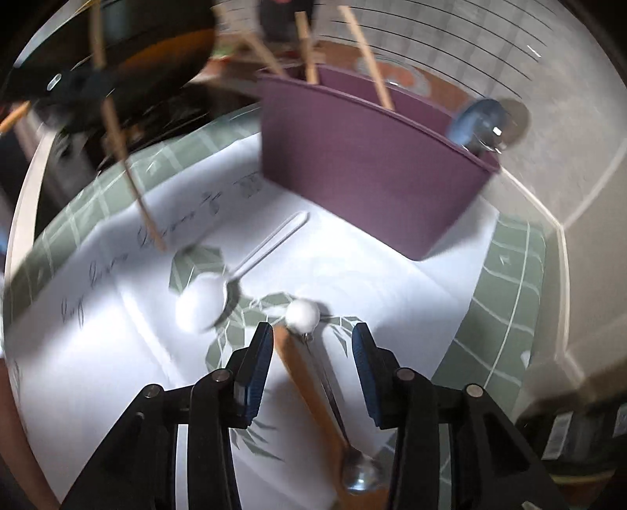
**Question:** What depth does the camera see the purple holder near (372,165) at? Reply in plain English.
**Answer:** Close to 0.151 meters.

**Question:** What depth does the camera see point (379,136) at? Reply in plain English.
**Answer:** Close to 0.132 meters.

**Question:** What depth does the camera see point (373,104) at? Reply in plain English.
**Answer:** Close to 0.117 meters.

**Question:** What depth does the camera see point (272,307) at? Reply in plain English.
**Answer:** Close to 0.161 meters.

